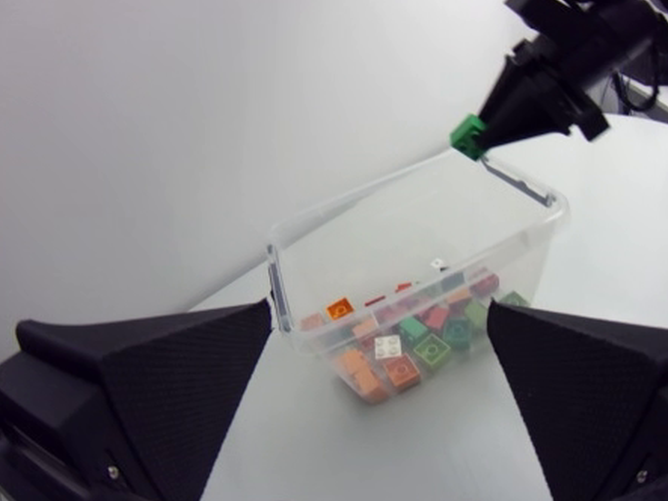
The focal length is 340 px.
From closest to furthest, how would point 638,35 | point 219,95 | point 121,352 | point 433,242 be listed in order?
point 121,352 < point 638,35 < point 433,242 < point 219,95

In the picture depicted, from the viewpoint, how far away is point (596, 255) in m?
0.397

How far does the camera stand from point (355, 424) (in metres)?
0.356

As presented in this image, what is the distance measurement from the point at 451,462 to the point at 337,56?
67.0cm

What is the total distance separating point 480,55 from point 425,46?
0.211 metres

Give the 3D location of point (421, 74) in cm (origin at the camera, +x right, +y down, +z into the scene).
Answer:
(19.3, -40.3, 69.1)

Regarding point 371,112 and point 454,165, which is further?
point 371,112

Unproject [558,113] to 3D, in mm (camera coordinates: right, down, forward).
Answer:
(159, -96, 192)

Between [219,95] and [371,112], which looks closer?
[219,95]

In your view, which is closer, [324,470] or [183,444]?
[183,444]

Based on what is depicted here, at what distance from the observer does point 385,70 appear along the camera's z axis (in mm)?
643

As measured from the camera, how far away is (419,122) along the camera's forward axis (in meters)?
0.742

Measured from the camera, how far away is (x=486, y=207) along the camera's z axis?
406mm

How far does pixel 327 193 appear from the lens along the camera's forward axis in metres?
0.700

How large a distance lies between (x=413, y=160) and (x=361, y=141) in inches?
6.48

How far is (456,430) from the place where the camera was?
0.310m

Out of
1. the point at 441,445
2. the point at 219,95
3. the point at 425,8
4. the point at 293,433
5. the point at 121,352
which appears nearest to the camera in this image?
the point at 121,352

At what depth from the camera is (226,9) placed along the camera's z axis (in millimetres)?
450

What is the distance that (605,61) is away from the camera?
16.6 cm

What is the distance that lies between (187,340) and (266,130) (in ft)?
1.884

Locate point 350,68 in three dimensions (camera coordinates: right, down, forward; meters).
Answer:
(0.025, -0.357, 0.606)

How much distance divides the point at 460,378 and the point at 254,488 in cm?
27.6

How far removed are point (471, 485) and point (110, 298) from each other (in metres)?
0.633
